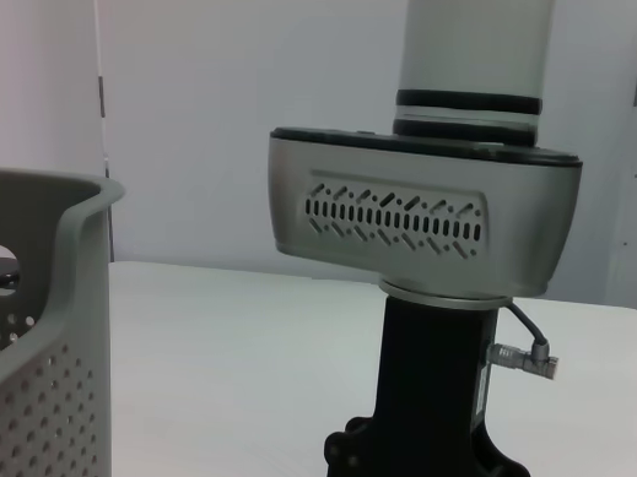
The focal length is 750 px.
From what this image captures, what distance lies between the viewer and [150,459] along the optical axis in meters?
0.460

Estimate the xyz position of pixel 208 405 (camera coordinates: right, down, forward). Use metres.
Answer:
(-0.078, 0.119, 0.527)

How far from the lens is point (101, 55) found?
80.5 centimetres

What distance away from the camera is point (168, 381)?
56.1 cm

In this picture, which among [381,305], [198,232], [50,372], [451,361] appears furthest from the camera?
[198,232]

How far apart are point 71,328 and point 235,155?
0.542 m

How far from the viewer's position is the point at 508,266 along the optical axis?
20.5cm

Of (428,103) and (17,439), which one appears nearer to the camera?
(428,103)

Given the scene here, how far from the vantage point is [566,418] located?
1.720 ft

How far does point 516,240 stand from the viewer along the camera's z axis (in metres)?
0.202

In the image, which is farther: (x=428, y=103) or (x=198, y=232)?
(x=198, y=232)

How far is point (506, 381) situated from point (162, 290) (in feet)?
1.172

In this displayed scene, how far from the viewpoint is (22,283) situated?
36.4 centimetres

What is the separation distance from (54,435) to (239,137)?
557 millimetres

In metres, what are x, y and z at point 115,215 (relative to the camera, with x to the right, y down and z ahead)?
(-0.230, -0.026, 0.849)

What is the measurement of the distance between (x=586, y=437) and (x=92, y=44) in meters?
0.613

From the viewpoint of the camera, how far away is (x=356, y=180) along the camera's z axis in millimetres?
214

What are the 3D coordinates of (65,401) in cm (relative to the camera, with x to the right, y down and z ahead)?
(-9.8, 6.3, 28.8)

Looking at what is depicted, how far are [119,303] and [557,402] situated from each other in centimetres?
40.6

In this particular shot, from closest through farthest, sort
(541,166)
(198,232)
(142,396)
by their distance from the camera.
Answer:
(541,166) < (142,396) < (198,232)

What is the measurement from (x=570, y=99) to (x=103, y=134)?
0.518 metres

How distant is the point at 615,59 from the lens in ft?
2.932

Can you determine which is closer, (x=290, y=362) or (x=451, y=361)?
(x=451, y=361)
